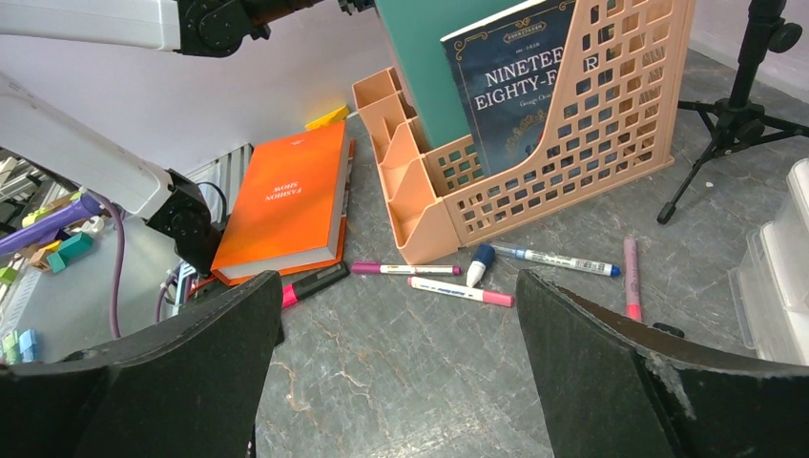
[INFO] range to the blue-capped marker @ (484, 255) from gripper tips: 32 centimeters.
[INFO] the orange book @ (284, 229) separation from fingertips: 44 centimeters.
